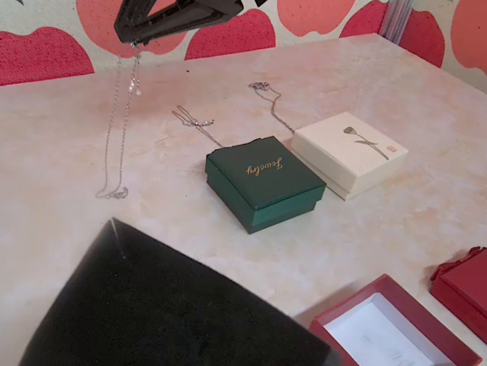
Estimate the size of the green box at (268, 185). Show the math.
Real size ≈ 8.7 cm
Edge pixels: (236, 146), (294, 216)
Apparent size = √((294 - 236)² + (216 - 146)²) = 91 px
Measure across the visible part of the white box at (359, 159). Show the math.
Real size ≈ 9.0 cm
Edge pixels: (320, 122), (381, 181)
Apparent size = √((381 - 320)² + (181 - 122)²) = 85 px
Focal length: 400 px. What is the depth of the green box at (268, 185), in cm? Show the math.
Depth = focal length · real size / apparent size = 400 · 8.7 / 91 = 38.2 cm
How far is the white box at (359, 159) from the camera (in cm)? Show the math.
Depth = focal length · real size / apparent size = 400 · 9.0 / 85 = 42.4 cm
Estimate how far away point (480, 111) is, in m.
0.591
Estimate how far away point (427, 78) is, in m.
0.656
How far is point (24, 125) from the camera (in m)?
0.467
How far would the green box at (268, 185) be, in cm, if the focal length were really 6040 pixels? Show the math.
Depth = focal length · real size / apparent size = 6040 · 8.7 / 91 = 577.5 cm
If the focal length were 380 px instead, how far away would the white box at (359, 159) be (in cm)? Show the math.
Depth = focal length · real size / apparent size = 380 · 9.0 / 85 = 40.2 cm
